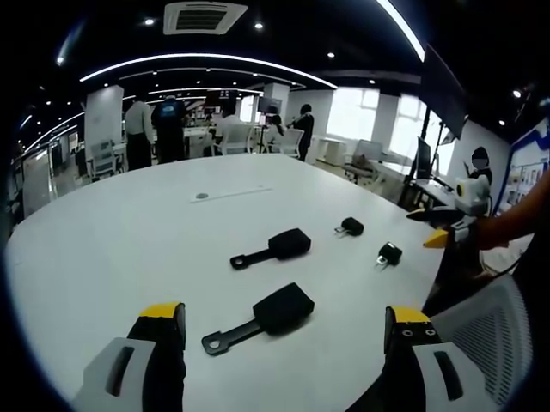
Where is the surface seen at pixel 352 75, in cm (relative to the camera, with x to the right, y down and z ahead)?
(179.5, -377.0, 334.8)

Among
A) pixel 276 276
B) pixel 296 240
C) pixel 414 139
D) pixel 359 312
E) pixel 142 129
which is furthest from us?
pixel 414 139

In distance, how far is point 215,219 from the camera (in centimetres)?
42.3

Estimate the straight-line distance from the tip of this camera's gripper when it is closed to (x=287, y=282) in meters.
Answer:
0.179

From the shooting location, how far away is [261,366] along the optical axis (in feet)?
0.537

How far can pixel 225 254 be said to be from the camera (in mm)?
327

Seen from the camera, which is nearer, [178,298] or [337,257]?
[178,298]

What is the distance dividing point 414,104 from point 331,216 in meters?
4.495

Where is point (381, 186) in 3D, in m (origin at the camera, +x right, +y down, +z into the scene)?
(1.260, -0.441, 2.084)

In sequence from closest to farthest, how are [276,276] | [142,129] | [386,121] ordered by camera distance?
[276,276]
[142,129]
[386,121]

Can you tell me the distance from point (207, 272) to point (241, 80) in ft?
23.473

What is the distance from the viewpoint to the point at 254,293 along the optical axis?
0.853ft

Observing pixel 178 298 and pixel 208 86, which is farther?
pixel 208 86

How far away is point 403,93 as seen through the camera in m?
2.823

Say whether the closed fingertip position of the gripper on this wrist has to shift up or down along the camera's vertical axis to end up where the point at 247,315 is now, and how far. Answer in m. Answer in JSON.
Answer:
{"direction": "down", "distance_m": 0.074}

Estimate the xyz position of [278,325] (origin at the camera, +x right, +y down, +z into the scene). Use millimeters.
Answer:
(-7, 132, 201)

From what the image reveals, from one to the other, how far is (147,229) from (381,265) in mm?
543

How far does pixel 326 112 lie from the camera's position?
484.1 centimetres

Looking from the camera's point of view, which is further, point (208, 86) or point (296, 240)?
point (208, 86)

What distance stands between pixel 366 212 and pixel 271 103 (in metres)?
4.092

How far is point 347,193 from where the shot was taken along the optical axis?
27.53 inches

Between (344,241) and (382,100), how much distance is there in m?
4.892

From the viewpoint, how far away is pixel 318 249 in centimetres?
37.6

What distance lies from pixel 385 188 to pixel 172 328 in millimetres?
2455

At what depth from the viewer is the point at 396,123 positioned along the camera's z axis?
325.8cm

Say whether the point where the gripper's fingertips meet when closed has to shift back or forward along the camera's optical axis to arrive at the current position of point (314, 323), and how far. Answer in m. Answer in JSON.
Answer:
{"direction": "forward", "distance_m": 0.110}

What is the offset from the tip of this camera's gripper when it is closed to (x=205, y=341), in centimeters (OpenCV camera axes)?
(-10.0, 9.1, 5.9)
